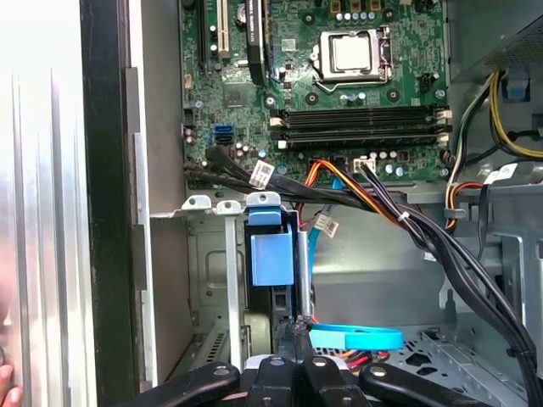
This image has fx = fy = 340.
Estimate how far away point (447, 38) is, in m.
0.313
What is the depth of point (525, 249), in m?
0.220
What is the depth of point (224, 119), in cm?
31.3
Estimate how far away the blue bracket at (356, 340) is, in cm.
15.6
